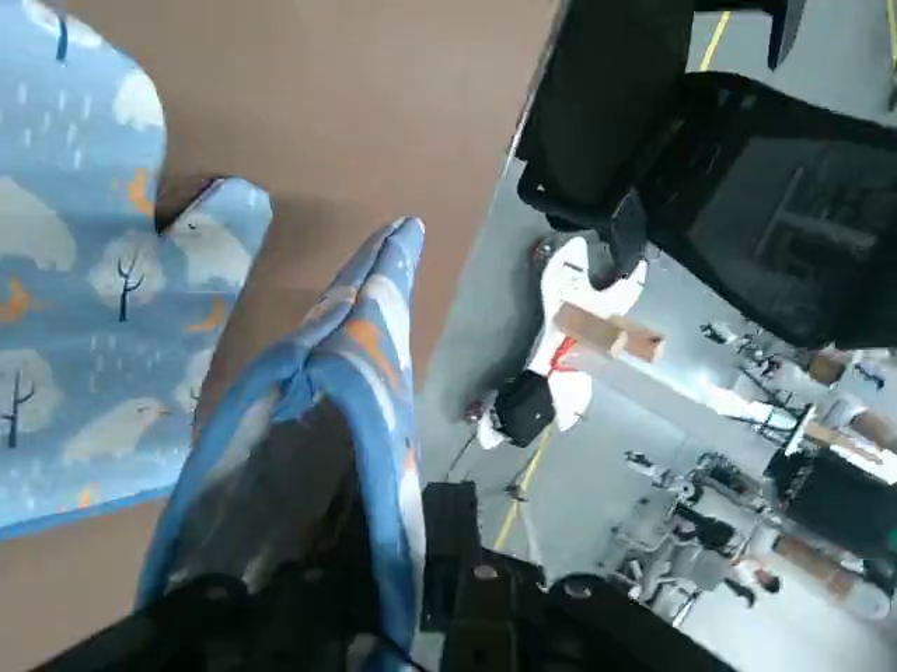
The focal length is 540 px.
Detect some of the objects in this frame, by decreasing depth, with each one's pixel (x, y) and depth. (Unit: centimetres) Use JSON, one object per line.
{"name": "cardboard box", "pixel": [644, 343], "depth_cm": 205.4}
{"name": "cardboard box", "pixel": [606, 338], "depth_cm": 184.5}
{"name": "cardboard box", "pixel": [847, 583], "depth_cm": 159.7}
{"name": "black office chair", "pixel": [784, 206], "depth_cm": 105.4}
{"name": "black office chair", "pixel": [599, 119], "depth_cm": 104.9}

